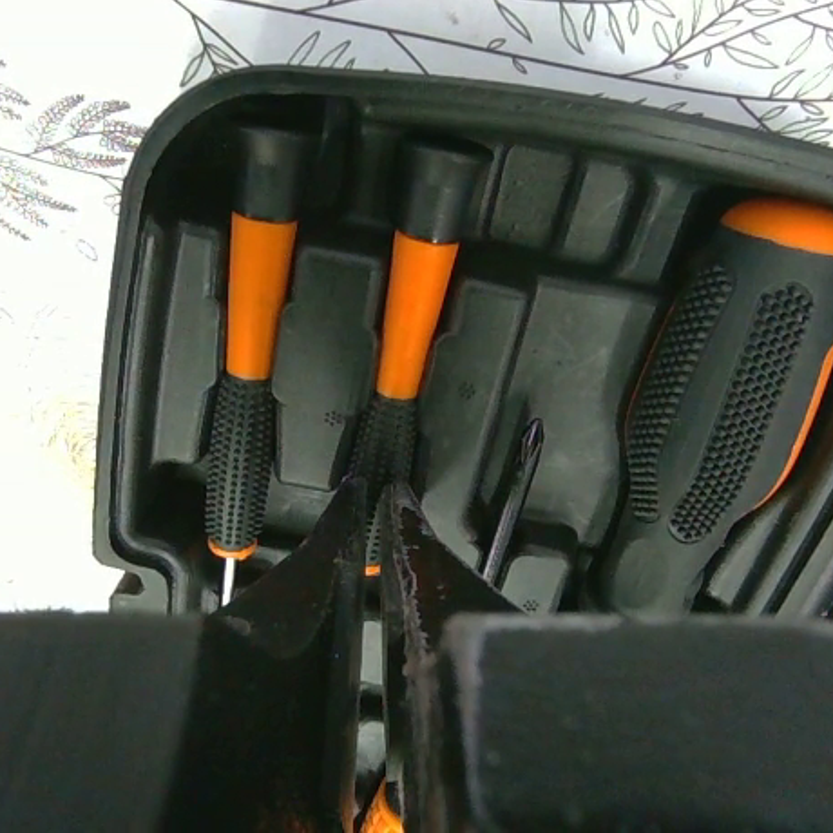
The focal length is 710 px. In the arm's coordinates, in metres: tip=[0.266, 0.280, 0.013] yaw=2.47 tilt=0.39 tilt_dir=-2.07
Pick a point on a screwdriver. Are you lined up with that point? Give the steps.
Screwdriver: at (723, 406)
Going straight down, the gripper lands at: (382, 433)
Offset right in the picture: about 0.062 m
Offset up in the picture: about 0.028 m
Picture right, in the arm's axes = (cos(yaw), sin(yaw)) = (cos(2.47), sin(2.47)) = (-0.783, 0.622)
Picture up, in the arm's axes = (-sin(yaw), cos(yaw)) = (-0.622, -0.783)
Move = offset right * picture right + offset up * picture up = 0.062 * (-0.783, 0.622) + 0.028 * (-0.622, -0.783) = (-0.066, 0.017) m
Target = tip + move = (0.266, 0.280) + (-0.066, 0.017) = (0.200, 0.297) m
Length of the move = sqrt((-0.066)^2 + 0.017^2) = 0.068 m
Lined up (within 0.02 m)? 0.068 >= 0.02, so no
